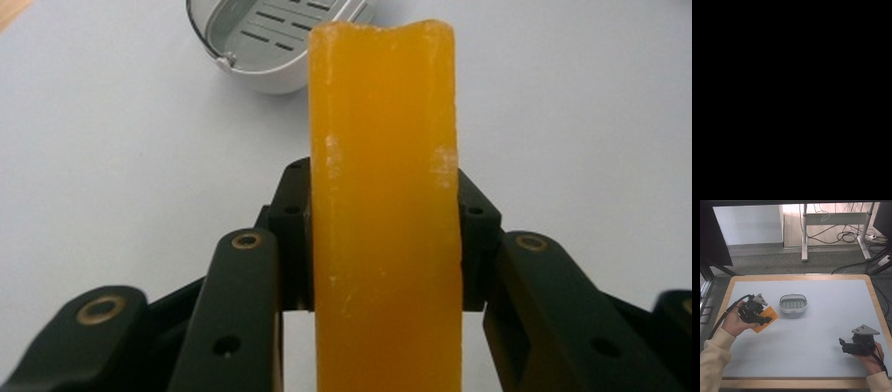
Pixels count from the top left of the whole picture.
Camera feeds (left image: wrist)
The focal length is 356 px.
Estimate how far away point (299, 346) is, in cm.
20.3
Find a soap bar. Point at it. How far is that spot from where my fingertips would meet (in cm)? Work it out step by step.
Where the fingertips would meet: pixel (362, 180), depth ≈ 10.8 cm
Soap bar: pixel (382, 205), depth ≈ 7.8 cm
Ahead = object depth − fingertip depth = 7.8 − 10.8 = -3.0 cm
Right of the fingertips ≈ 0.3 cm
Down from the fingertips ≈ 0.7 cm
Distance = √(ahead² + right² + down²) = √((-3.0)² + 0.3² + 0.7²) = 3.1 cm
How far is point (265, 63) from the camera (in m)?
0.201
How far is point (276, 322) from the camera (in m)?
0.056
